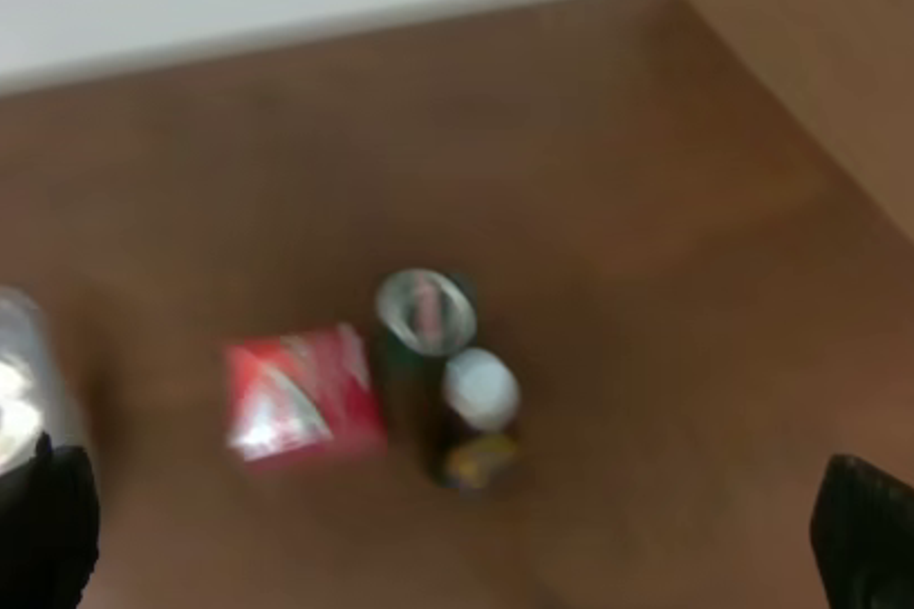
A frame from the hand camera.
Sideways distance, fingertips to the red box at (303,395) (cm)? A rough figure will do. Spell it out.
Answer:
Left nine centimetres
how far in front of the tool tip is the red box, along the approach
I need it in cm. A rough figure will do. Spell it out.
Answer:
Twenty-nine centimetres
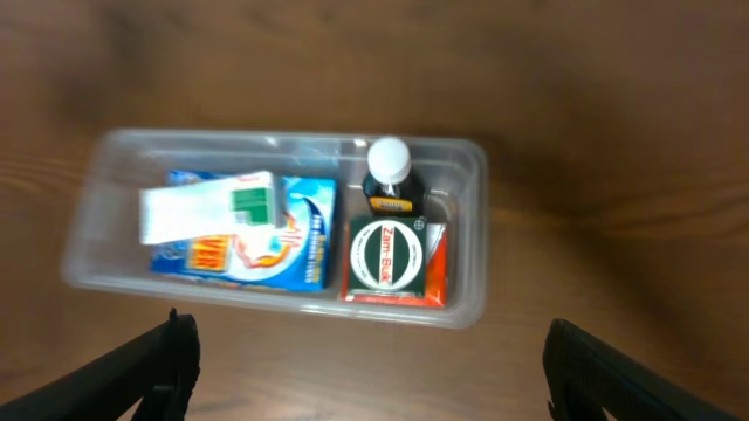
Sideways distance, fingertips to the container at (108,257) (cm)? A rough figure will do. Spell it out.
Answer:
Left twenty-three centimetres
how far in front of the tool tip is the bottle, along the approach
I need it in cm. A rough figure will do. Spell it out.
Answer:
Twenty-one centimetres
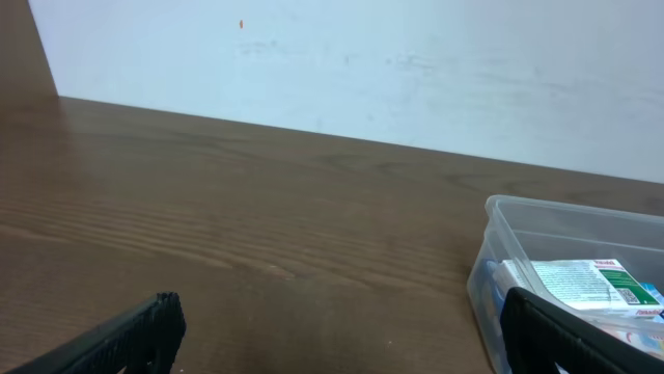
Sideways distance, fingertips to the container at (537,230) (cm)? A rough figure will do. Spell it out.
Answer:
Right nineteen centimetres
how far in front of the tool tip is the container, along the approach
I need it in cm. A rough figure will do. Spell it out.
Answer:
Twenty centimetres
